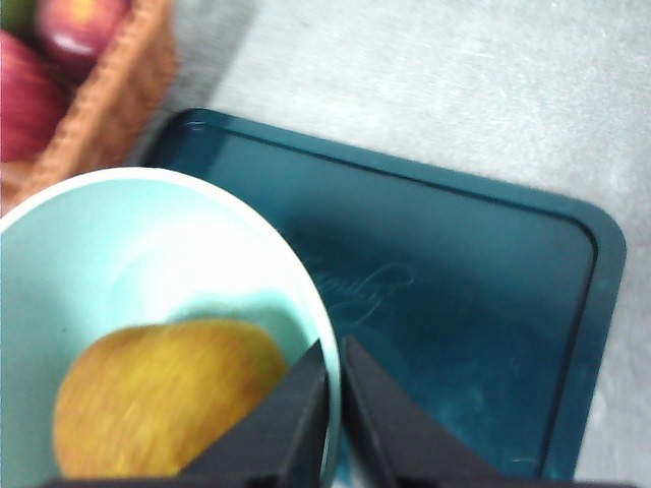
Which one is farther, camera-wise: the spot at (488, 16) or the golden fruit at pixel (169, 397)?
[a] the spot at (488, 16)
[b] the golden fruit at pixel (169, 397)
a
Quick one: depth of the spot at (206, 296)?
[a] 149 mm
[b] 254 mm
a
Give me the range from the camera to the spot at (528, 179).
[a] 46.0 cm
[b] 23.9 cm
b
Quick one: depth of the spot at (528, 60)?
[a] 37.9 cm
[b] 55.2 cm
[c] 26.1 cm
c
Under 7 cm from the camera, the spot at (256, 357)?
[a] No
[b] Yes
a
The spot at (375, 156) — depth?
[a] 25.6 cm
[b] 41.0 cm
a
